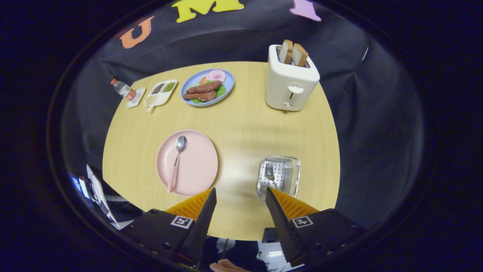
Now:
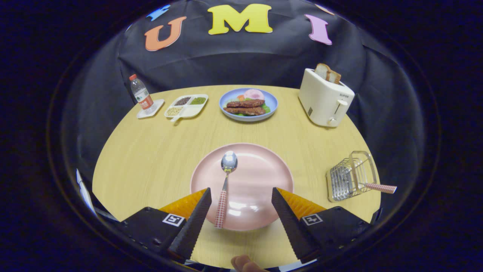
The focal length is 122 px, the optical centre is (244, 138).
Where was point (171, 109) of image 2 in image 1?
[149, 98]
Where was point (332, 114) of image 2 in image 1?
[287, 99]
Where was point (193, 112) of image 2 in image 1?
[163, 99]
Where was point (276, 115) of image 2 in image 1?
[231, 96]
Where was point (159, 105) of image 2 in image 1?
[142, 93]
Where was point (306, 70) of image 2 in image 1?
[270, 48]
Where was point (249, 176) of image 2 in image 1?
[192, 156]
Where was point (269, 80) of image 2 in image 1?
[244, 54]
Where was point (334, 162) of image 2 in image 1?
[277, 152]
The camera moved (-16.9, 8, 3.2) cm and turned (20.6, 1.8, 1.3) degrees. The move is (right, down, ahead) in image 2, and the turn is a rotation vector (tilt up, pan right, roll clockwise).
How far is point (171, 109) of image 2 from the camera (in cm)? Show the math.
Match in image 1: (149, 98)
Lens distortion: too large to triangulate
Depth ≈ 39.6 cm
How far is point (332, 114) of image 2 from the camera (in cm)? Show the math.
Match in image 1: (287, 99)
Lens distortion: too large to triangulate
Depth ≈ 30.2 cm
